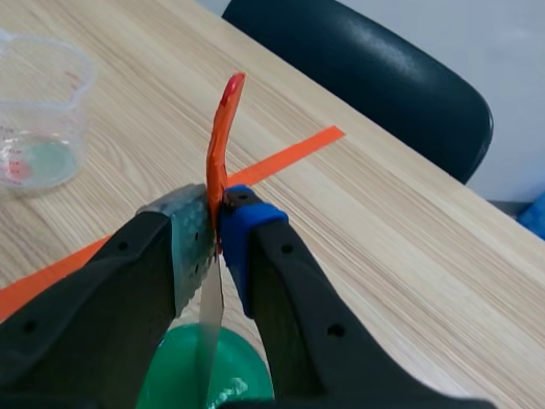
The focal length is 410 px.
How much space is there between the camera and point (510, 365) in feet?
1.068

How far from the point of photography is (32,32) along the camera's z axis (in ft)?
1.467

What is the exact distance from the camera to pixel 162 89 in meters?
0.443

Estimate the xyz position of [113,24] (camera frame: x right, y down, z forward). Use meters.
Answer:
(-0.207, -0.233, 0.510)

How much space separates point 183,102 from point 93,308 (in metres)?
0.394

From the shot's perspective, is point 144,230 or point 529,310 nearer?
point 144,230

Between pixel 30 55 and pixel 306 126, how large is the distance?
28.7 centimetres

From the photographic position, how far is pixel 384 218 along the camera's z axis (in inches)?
15.80

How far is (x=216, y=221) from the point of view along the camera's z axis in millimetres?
124

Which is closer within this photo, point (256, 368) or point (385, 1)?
point (256, 368)

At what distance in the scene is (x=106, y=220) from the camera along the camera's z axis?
0.997 feet

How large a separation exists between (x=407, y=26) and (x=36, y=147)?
985 millimetres

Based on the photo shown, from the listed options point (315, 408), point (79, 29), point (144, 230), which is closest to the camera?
point (315, 408)

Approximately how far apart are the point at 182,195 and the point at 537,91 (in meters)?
1.460

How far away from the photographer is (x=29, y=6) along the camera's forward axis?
0.482 metres

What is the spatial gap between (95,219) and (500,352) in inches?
13.10

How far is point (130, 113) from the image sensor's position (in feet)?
1.310

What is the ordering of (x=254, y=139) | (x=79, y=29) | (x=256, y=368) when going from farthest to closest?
(x=79, y=29) → (x=254, y=139) → (x=256, y=368)

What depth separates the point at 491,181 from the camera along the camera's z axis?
1568 mm

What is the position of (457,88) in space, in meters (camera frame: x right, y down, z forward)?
(0.233, -0.146, 0.514)

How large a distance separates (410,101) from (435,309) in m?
0.297

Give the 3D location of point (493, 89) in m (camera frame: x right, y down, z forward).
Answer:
(0.659, -0.344, 1.224)

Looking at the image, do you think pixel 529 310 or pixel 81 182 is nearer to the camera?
pixel 81 182
